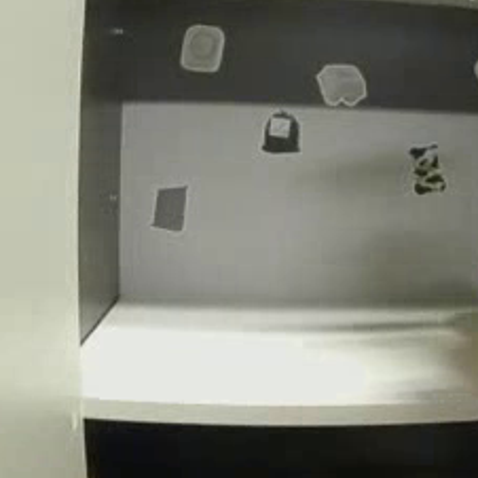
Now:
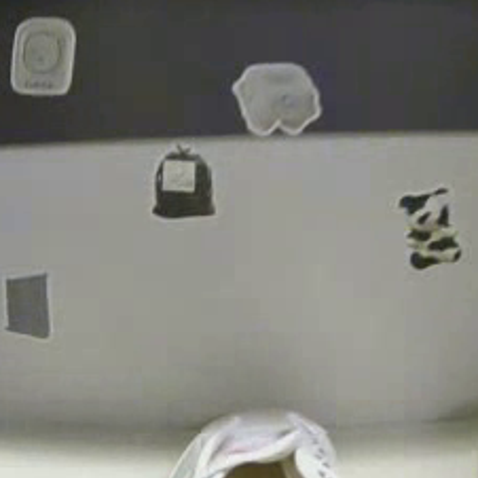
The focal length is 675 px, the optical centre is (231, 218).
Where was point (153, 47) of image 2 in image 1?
[270, 49]
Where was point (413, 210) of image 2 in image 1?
[417, 157]
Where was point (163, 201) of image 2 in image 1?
[268, 142]
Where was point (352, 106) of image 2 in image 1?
[384, 93]
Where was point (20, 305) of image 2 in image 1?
[164, 208]
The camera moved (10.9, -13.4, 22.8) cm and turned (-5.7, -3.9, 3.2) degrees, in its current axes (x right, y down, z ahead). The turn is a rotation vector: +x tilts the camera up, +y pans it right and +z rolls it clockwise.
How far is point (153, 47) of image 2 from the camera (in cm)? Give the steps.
In image 1: (270, 49)
Lens distortion: too large to triangulate
Depth ≈ 36.3 cm
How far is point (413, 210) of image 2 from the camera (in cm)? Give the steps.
In image 1: (417, 157)
Lens distortion: too large to triangulate
Depth ≈ 37.9 cm
